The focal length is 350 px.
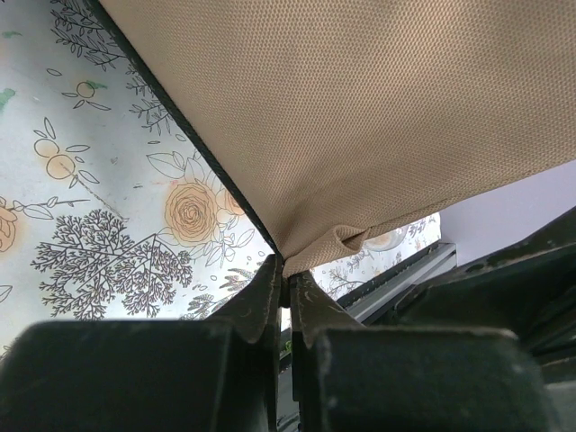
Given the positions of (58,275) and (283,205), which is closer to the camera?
(283,205)

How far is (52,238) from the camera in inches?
6.48

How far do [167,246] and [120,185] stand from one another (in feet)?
0.146

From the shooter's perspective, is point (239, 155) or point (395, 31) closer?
point (395, 31)

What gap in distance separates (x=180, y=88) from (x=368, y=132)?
6.4 centimetres

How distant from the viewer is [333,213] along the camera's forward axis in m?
0.126

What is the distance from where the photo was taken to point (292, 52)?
106 mm

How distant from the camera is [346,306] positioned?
0.091m

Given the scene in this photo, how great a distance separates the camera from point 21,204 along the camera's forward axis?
0.511ft

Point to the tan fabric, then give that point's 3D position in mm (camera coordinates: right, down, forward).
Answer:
(360, 117), at (23, -32, 111)

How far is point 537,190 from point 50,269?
2.134 feet

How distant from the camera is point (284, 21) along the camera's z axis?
10.2 centimetres

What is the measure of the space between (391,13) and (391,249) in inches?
14.98

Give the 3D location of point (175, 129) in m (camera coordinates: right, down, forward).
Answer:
(-0.070, -0.056, 0.217)

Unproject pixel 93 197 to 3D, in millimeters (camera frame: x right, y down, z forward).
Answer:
(-101, -11, 179)

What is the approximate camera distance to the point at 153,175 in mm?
204

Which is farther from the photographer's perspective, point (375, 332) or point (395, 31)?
point (395, 31)

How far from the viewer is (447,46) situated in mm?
96
